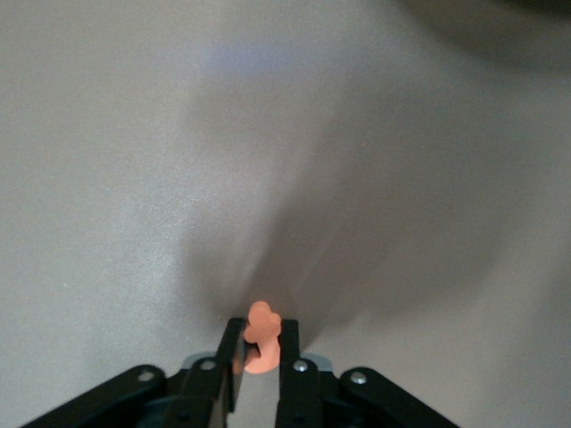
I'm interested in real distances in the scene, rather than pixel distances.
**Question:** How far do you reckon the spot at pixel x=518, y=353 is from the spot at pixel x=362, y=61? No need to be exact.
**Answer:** 151 mm

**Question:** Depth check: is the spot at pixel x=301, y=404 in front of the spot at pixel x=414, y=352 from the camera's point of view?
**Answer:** yes

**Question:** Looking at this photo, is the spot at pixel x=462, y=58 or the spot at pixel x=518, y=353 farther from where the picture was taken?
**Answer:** the spot at pixel x=518, y=353

